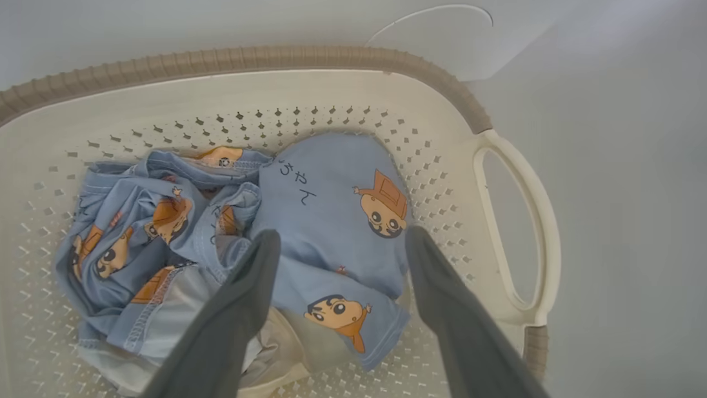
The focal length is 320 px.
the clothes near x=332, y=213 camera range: 8.2 inches
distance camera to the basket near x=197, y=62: 6.4 inches
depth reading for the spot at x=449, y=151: 7.9 inches
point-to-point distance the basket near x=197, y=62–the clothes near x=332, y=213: 4.6 inches
